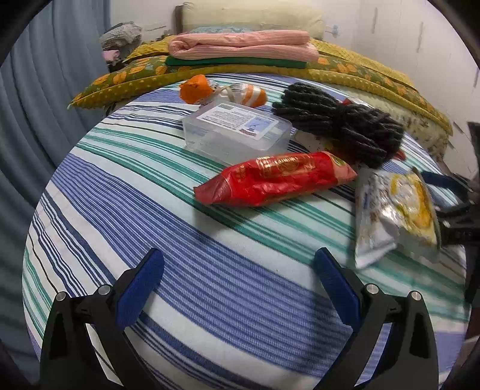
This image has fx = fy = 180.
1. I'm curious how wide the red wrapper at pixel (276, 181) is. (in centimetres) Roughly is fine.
3 cm
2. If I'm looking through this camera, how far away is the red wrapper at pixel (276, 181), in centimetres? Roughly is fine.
13 cm
